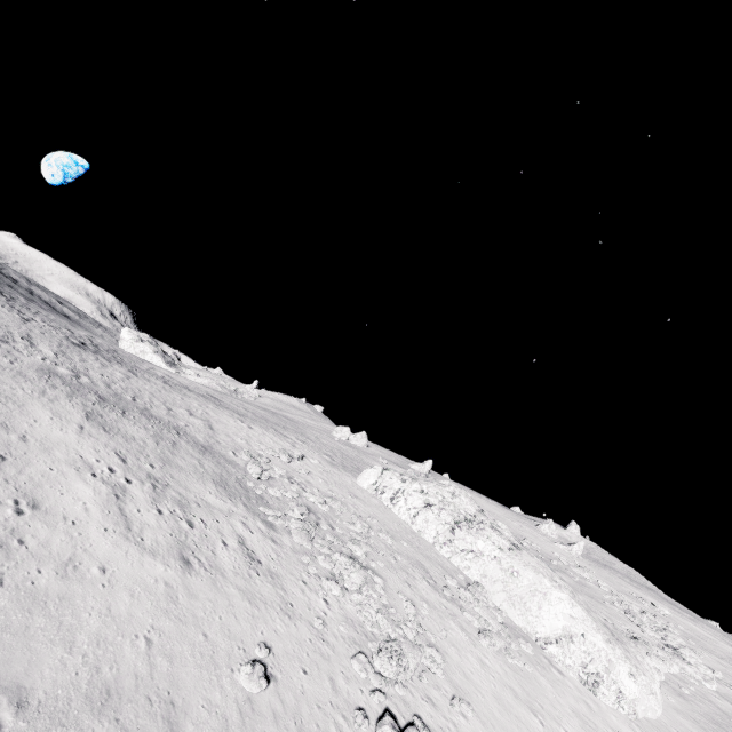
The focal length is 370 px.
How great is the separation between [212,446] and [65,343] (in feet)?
58.1

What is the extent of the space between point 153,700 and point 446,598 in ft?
58.7

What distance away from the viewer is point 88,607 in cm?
1095

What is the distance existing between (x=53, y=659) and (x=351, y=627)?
11.2 meters

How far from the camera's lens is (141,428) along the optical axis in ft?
75.5

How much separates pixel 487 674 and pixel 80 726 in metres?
17.9

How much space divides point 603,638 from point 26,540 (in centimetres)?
3131

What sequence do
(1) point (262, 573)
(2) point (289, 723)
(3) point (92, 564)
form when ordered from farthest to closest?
(1) point (262, 573), (3) point (92, 564), (2) point (289, 723)

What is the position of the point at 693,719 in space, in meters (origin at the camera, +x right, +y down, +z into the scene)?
(20.97, 22.65, 23.42)

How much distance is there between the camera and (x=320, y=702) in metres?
12.6

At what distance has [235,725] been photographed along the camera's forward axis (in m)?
10.5

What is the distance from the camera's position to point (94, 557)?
12531 mm

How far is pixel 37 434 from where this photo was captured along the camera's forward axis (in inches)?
654

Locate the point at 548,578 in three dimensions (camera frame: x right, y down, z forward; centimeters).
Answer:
(1329, 1546, 2667)

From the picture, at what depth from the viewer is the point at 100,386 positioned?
2591cm

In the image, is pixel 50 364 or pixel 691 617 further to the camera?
pixel 691 617

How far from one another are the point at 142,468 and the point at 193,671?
10.8 meters

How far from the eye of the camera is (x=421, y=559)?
26094 mm

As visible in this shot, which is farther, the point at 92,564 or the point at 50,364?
the point at 50,364

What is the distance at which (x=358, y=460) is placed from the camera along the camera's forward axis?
45750 millimetres

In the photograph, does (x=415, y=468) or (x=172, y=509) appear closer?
(x=172, y=509)

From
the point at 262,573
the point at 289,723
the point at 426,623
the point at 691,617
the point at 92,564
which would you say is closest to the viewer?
the point at 289,723

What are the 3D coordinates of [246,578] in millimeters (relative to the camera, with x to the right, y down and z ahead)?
(-5177, 9189, 15852)
